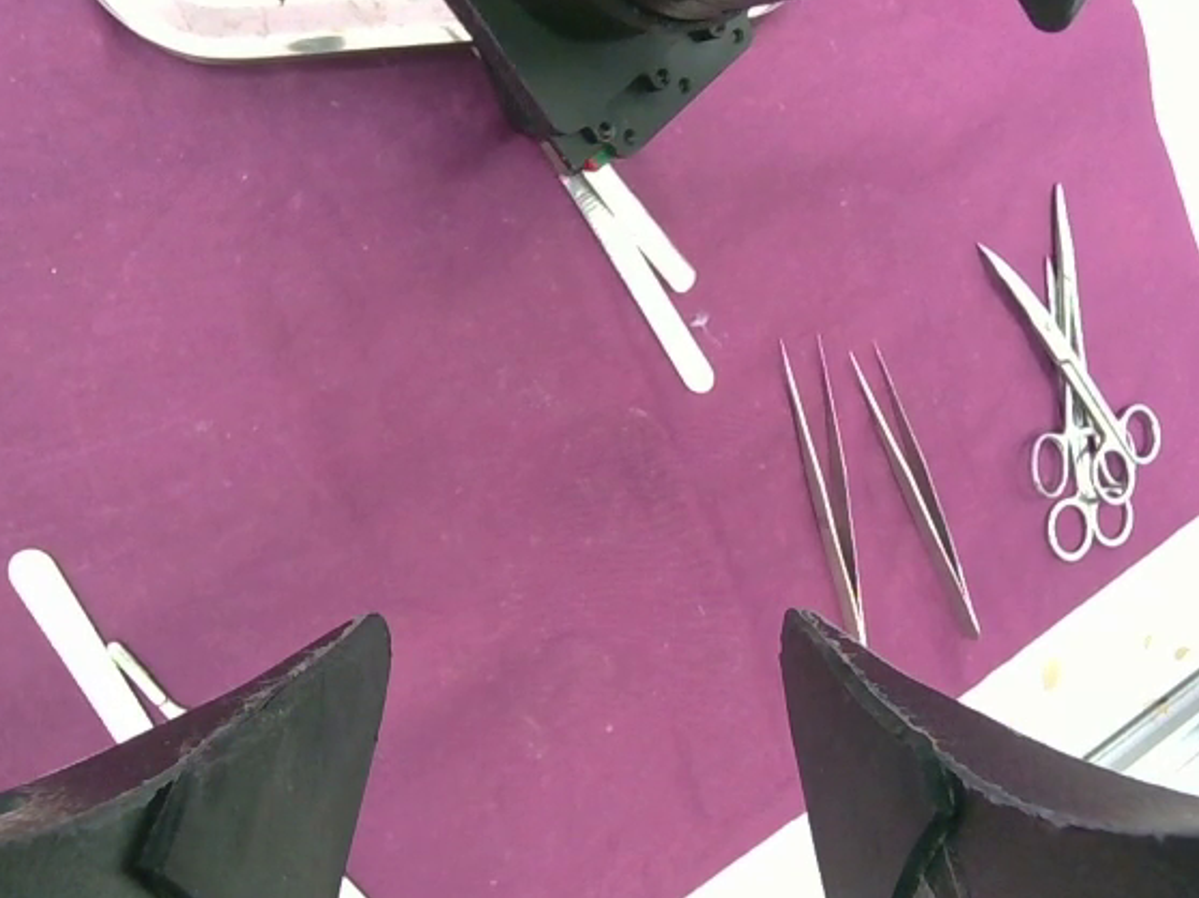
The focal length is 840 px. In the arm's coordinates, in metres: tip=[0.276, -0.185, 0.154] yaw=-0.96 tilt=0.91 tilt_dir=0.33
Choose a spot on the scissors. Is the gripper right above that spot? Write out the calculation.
Scissors: pixel (1118, 454)
Where the gripper would land: (461, 563)
Error right in the picture ~ 0.301 m
Error up in the picture ~ 0.042 m
Picture right, in the arm's axes = (cos(yaw), sin(yaw)) = (cos(-0.96), sin(-0.96)) = (0.574, -0.819)
Picture up, in the arm's axes = (-sin(yaw), cos(yaw)) = (0.819, 0.574)
Move = error right * picture right + error up * picture up = 0.301 * (0.574, -0.819) + 0.042 * (0.819, 0.574) = (0.207, -0.222) m
New position = tip + move = (0.276, -0.185) + (0.207, -0.222) = (0.483, -0.407) m
Length of the move = sqrt(0.207**2 + (-0.222)**2) = 0.304 m
Lined up (within 0.02 m)? 0.304 >= 0.02, so no
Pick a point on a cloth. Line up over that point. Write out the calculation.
Cloth: pixel (297, 359)
Where the gripper would land: (461, 563)
Error right in the picture ~ -0.052 m
Error up in the picture ~ 0.064 m
Picture right, in the arm's axes = (cos(yaw), sin(yaw)) = (cos(-0.96), sin(-0.96)) = (0.574, -0.819)
Picture up, in the arm's axes = (-sin(yaw), cos(yaw)) = (0.819, 0.574)
Move = error right * picture right + error up * picture up = -0.052 * (0.574, -0.819) + 0.064 * (0.819, 0.574) = (0.023, 0.079) m
New position = tip + move = (0.276, -0.185) + (0.023, 0.079) = (0.299, -0.106) m
Length of the move = sqrt(0.023**2 + 0.079**2) = 0.082 m
Lined up before the move (within 0.02 m)? 0.082 >= 0.02, so no
